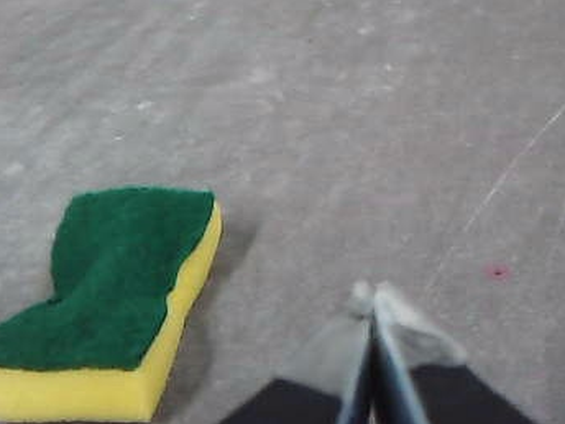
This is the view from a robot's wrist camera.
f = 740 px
Query: Give the pixel coordinates of the sponge.
Result: (107, 299)
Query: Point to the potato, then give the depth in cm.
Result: I don't see the potato anywhere in the frame.
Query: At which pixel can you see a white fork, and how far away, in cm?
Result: No white fork in view, so I can't say.
